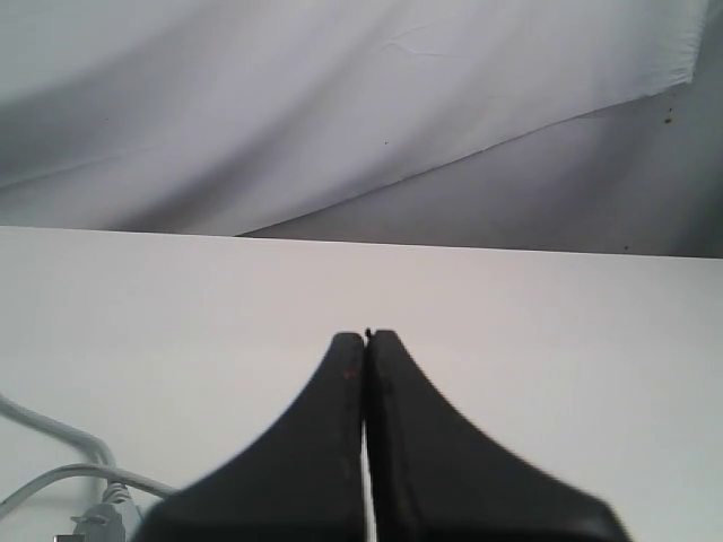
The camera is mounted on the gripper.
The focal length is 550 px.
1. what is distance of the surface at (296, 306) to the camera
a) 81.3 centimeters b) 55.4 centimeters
b)
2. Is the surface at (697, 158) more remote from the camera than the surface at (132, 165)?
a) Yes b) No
a)
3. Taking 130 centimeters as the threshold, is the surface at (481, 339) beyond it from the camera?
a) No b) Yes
a)
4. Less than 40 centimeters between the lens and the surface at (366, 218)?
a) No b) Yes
a)
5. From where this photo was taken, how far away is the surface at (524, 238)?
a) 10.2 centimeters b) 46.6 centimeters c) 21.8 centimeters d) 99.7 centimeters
d)
